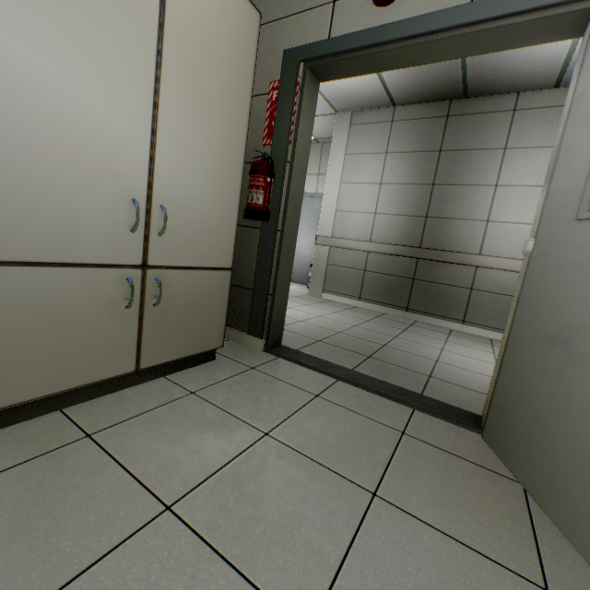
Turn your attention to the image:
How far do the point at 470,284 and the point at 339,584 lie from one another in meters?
4.42

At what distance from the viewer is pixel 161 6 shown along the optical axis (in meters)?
1.24

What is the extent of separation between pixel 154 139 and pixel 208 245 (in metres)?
0.58

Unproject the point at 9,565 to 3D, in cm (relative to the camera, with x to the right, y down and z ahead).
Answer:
(-68, 65, 70)

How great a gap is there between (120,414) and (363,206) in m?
4.73

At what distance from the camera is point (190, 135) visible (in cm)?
148

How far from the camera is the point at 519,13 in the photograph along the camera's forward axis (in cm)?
141

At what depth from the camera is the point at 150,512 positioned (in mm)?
888

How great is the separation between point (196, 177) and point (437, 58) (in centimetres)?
158

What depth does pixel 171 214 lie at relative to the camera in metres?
1.48

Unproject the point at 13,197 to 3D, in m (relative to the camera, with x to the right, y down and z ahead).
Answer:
(-0.94, -0.32, 0.98)

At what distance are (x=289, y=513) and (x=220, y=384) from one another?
89 centimetres

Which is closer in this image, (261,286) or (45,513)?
(45,513)

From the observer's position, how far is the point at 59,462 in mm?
1017

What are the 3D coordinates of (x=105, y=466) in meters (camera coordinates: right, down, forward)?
(-0.66, 0.60, 1.03)

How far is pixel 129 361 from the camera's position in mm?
1452

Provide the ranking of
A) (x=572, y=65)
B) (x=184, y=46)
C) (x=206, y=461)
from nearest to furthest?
(x=206, y=461), (x=184, y=46), (x=572, y=65)

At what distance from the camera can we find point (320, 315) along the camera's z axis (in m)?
4.00

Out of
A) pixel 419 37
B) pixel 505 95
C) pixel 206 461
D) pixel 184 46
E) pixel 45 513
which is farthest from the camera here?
pixel 505 95

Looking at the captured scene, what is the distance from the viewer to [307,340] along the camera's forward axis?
2.81 meters

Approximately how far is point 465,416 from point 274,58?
8.91 ft

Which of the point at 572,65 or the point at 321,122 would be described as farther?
the point at 321,122

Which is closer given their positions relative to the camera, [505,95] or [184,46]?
[184,46]
